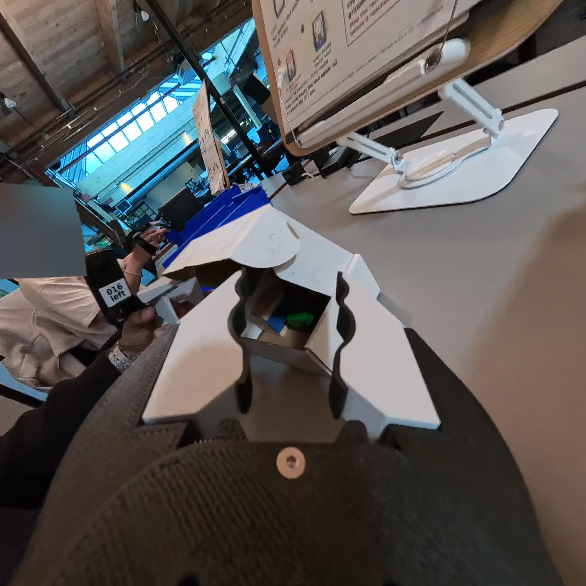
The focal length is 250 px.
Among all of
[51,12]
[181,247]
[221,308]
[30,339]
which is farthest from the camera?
[51,12]

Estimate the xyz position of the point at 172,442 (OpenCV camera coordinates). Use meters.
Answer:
(-0.028, 0.034, 0.057)

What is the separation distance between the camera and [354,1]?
8.82 inches

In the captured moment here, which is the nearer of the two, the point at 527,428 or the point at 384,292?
the point at 527,428

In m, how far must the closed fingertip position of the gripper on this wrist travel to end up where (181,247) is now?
0.59

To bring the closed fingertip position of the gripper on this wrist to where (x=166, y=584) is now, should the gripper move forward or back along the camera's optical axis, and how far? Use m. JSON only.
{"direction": "back", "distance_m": 0.116}

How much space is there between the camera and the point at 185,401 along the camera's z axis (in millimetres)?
65

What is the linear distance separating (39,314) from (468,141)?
1.45 meters

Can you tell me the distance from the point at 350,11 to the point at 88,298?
120.2cm

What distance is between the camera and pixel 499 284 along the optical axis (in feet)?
0.62

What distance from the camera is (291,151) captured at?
1.299 feet

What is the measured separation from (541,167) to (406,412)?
32.0cm

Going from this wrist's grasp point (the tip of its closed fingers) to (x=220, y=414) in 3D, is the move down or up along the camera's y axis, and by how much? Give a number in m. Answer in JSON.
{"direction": "down", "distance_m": 0.048}

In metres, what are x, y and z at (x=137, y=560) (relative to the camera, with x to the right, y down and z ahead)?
(-0.024, 0.042, 0.038)

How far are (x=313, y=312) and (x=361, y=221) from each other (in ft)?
0.64

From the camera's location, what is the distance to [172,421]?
61 millimetres

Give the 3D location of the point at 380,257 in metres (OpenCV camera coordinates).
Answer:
(0.105, -0.043, 0.296)

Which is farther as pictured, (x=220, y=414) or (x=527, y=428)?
(x=527, y=428)

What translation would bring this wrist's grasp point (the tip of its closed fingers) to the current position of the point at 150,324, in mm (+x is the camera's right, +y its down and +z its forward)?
(-199, 59, 191)

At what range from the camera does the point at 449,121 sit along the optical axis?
44.1 cm

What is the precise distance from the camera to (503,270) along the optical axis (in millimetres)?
194

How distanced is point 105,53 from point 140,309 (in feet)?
22.25

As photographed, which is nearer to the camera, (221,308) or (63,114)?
(221,308)

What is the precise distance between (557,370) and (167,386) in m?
0.19

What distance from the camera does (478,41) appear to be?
0.578 feet

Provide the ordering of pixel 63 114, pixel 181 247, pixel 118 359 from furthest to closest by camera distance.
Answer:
pixel 63 114 > pixel 181 247 > pixel 118 359

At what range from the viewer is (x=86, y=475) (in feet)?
0.17
